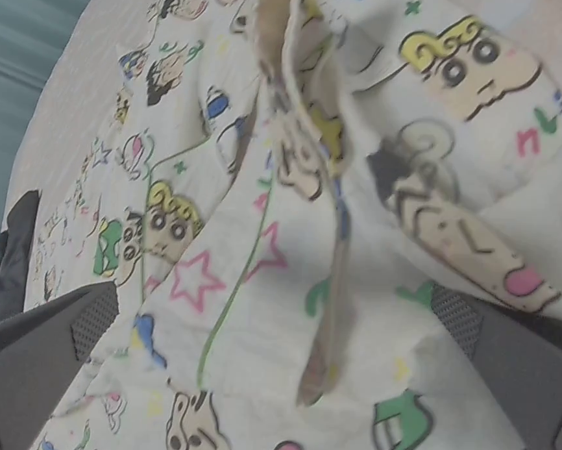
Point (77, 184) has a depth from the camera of 0.37 meters.
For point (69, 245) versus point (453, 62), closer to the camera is point (453, 62).
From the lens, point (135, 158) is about 0.25 meters away.
